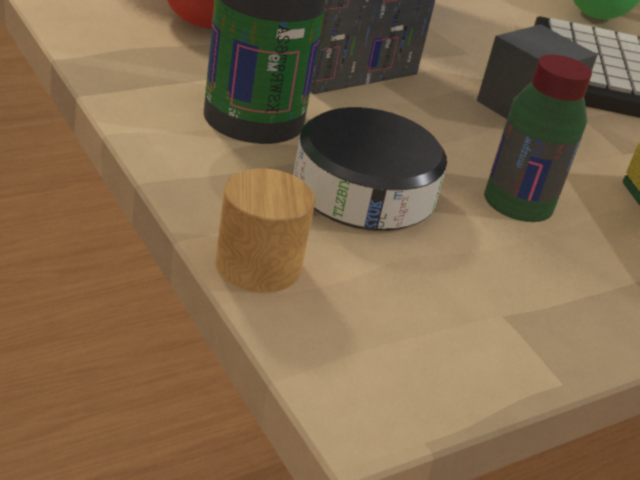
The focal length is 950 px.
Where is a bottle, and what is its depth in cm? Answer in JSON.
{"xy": [540, 141], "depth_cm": 52.8}
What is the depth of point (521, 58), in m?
0.638
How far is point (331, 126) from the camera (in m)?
0.541
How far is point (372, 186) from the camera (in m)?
0.504
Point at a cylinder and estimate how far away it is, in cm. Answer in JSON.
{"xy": [263, 229], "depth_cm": 44.4}
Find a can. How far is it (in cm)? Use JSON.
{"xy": [370, 168], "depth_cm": 51.1}
